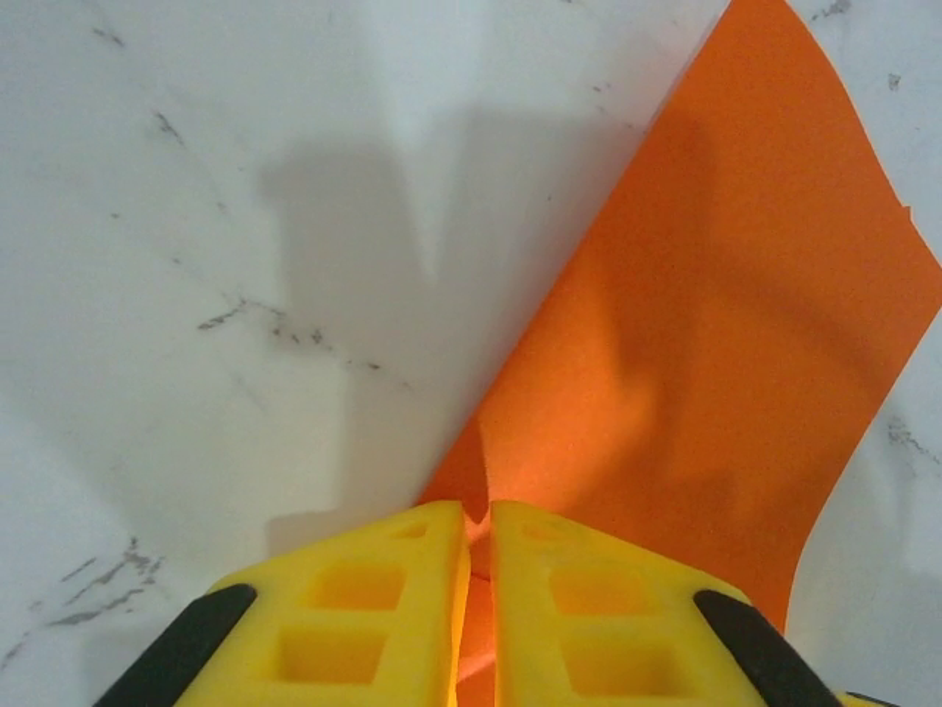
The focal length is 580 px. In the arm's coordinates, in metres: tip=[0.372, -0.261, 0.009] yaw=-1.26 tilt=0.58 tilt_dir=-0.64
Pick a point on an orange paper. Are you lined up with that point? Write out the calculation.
Orange paper: pixel (688, 394)
Going straight down, the gripper lands at: (475, 530)
Error right in the picture ≈ 0.041 m
Error up in the picture ≈ 0.019 m
Picture right, in the arm's axes = (cos(yaw), sin(yaw)) = (cos(-1.26), sin(-1.26)) = (0.306, -0.952)
Picture up, in the arm's axes = (-sin(yaw), cos(yaw)) = (0.952, 0.306)
Move = error right * picture right + error up * picture up = 0.041 * (0.306, -0.952) + 0.019 * (0.952, 0.306) = (0.031, -0.033) m
New position = tip + move = (0.372, -0.261) + (0.031, -0.033) = (0.403, -0.294) m
Length of the move = sqrt(0.031^2 + (-0.033)^2) = 0.045 m
Lined up (within 0.02 m)? 0.045 >= 0.02, so no
